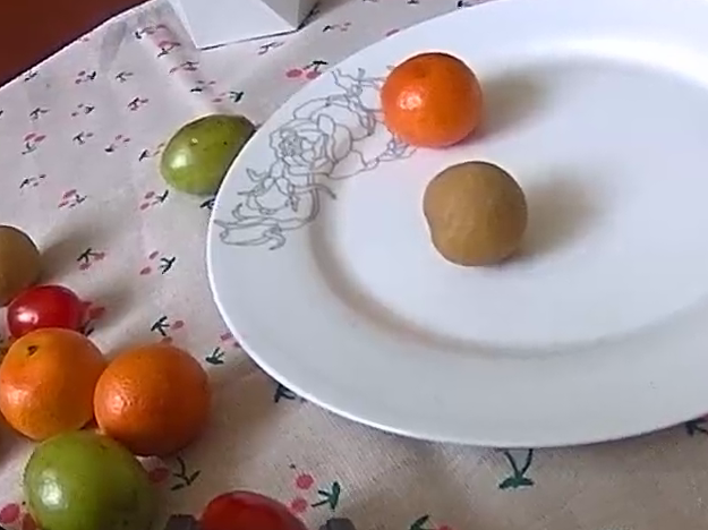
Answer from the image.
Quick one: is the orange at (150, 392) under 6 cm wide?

Yes.

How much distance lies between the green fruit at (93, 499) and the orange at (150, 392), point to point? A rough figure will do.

approx 3 cm

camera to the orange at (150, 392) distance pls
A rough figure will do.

I'd say 20 cm.

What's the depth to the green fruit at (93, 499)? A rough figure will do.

That's 19 cm.

